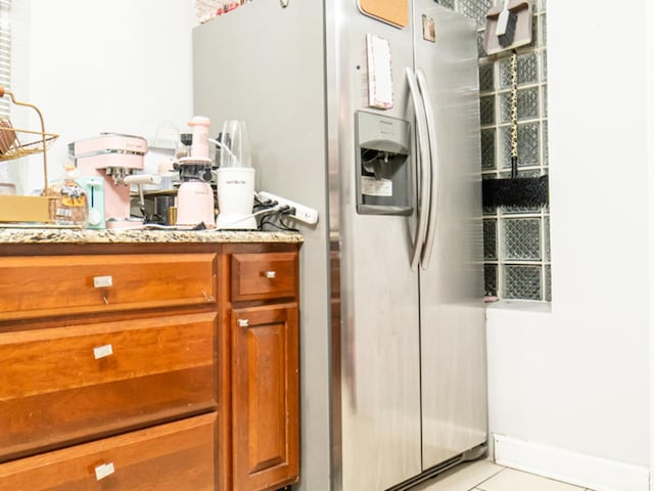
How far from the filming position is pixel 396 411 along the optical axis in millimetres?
1886

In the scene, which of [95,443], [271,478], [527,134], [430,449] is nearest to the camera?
[95,443]

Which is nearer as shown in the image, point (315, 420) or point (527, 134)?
point (315, 420)

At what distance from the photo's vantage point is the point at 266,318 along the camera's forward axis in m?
1.72

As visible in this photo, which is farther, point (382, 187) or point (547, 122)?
point (547, 122)

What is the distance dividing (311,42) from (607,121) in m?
1.04

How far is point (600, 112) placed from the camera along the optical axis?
2012mm

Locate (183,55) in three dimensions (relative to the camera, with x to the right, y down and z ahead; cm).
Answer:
(-56, -74, 229)

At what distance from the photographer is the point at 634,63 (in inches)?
76.0

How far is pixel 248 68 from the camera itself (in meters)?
2.01

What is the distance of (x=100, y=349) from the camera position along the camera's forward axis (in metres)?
1.34

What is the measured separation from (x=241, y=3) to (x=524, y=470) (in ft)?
6.64

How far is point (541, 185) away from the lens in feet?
7.53

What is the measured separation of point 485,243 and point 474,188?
1.06 ft

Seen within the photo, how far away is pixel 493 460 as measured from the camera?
89.4 inches

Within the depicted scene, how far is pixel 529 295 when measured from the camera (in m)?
2.39

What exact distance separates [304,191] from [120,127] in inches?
30.6

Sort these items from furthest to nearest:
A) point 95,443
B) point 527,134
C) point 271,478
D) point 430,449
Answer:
point 527,134 > point 430,449 > point 271,478 > point 95,443

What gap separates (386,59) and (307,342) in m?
0.93

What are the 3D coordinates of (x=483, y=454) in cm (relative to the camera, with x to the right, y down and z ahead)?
(61, 82, 229)

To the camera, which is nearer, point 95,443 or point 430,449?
point 95,443

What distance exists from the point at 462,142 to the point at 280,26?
0.80m

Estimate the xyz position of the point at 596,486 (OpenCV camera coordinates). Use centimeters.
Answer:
(92, 82, 199)
